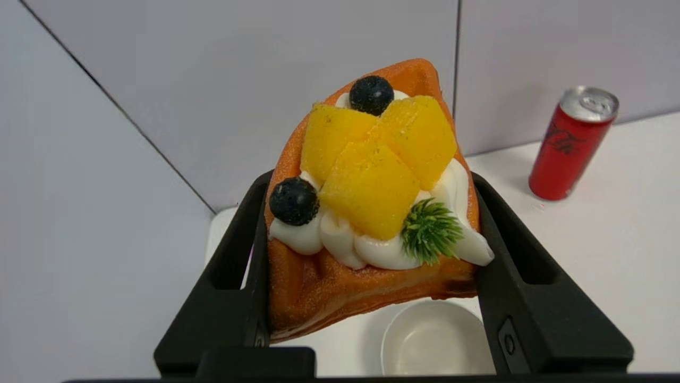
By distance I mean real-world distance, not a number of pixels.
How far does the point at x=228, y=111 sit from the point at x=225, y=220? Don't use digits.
two hundred eleven millimetres
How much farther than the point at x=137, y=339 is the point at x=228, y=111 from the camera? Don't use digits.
seventy-three millimetres
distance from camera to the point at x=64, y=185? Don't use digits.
three hundred six millimetres
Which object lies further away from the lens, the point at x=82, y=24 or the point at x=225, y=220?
the point at x=225, y=220
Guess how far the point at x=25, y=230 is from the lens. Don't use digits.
two hundred sixty-six millimetres
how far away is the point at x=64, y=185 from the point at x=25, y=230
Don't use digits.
fifty-three millimetres
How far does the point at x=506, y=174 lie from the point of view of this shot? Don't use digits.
five hundred thirteen millimetres
